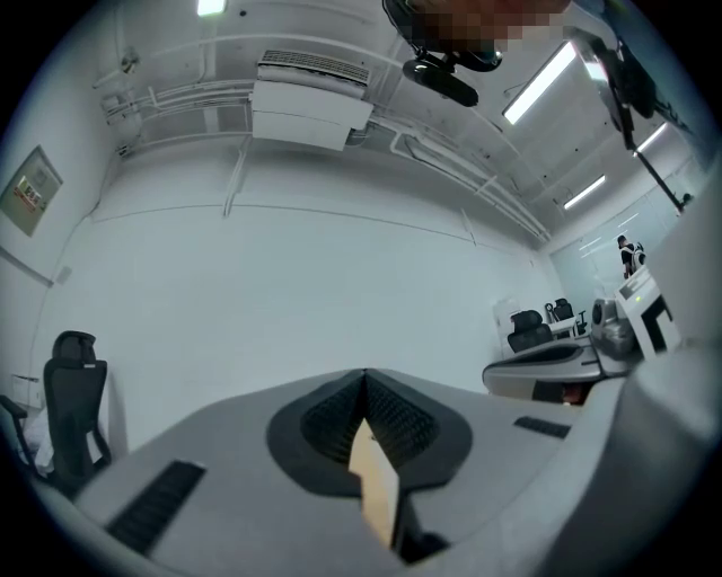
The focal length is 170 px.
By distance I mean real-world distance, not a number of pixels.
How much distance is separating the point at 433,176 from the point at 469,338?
2285 mm

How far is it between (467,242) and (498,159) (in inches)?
82.25

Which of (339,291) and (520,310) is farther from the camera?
(520,310)

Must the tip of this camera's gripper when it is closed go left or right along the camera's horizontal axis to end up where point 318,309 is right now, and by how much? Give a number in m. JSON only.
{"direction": "left", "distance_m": 0.249}

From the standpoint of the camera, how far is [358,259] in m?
1.136

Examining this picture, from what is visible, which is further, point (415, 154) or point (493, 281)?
point (493, 281)

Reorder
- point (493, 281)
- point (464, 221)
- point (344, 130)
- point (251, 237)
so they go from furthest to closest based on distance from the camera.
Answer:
point (464, 221), point (493, 281), point (344, 130), point (251, 237)

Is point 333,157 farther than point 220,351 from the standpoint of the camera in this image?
Yes

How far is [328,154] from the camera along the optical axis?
59.40 inches

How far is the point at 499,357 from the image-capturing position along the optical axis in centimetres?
133.1

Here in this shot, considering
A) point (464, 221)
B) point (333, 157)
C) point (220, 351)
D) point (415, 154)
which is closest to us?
point (220, 351)

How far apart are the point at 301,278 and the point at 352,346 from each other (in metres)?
0.483

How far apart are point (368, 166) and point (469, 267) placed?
1555 mm

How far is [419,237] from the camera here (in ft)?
4.780

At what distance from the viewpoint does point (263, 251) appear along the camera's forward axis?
923 mm

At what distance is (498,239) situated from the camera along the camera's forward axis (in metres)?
2.246

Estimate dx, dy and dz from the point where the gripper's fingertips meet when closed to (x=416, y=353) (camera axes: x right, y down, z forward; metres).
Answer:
(0.350, 0.375, 0.932)

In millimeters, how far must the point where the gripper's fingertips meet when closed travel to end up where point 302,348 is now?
824

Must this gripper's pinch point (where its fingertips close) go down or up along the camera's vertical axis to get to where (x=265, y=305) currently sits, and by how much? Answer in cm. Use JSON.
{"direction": "down", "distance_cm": 4.3}

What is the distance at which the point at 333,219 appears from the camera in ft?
3.896

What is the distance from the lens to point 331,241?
111.2cm

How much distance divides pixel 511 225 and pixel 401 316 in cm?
391.8

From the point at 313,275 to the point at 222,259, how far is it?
547 mm

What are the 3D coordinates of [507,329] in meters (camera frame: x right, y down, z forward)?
(1.433, 0.414, 1.359)

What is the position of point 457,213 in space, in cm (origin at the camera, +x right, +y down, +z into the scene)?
(125.0, -97.8, 195.8)

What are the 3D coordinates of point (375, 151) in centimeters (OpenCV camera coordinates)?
(16.5, -172.4, 180.5)

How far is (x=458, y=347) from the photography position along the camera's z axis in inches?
46.68
